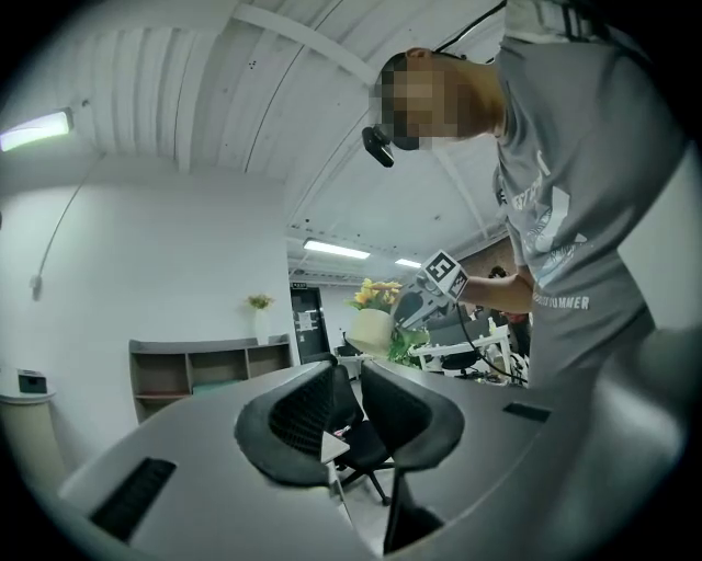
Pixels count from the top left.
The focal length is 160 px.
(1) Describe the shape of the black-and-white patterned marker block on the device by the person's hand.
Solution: Roughly a cube
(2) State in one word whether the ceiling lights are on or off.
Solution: On
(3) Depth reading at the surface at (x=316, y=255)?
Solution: About 8.0 feet.
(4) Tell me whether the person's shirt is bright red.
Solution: No, the person's shirt is grey.
